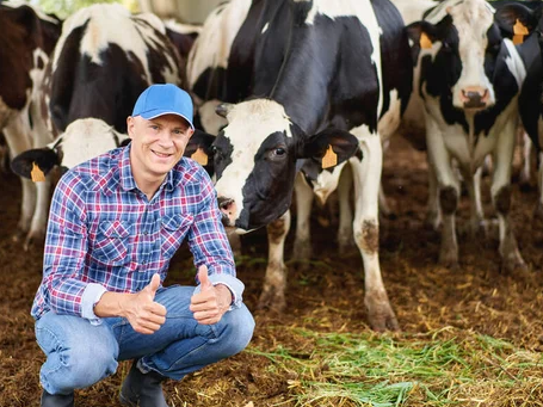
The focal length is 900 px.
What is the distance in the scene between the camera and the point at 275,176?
4.93 metres

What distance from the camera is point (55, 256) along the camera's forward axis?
3468 mm

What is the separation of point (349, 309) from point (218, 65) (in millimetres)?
2405

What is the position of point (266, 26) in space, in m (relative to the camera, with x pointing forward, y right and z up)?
(6.10, -0.03, 1.19)

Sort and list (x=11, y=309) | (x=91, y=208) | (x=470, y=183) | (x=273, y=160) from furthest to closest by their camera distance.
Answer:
(x=470, y=183) > (x=11, y=309) > (x=273, y=160) > (x=91, y=208)

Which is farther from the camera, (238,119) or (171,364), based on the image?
(238,119)

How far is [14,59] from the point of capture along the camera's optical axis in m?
8.31

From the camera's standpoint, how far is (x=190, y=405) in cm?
405

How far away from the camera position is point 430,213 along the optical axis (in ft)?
28.0

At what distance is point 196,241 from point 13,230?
5496 millimetres

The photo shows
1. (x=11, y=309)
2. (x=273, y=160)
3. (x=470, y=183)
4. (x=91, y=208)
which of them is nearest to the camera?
(x=91, y=208)

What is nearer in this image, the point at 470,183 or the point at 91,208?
the point at 91,208

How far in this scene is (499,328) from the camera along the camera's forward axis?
535 centimetres

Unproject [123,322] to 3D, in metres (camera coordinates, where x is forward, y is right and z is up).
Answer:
(3.65, -0.60, -0.48)

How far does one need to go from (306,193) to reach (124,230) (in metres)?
3.71

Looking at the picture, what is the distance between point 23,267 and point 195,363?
3.79 metres

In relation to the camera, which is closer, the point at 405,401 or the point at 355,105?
the point at 405,401

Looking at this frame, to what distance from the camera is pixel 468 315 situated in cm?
570

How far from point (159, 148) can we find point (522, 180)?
23.2 feet

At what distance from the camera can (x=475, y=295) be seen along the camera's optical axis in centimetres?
618

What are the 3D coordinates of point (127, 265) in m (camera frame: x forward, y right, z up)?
(3.70, -0.59, -0.26)

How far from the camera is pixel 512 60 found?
23.2 ft

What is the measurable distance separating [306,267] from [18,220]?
373cm
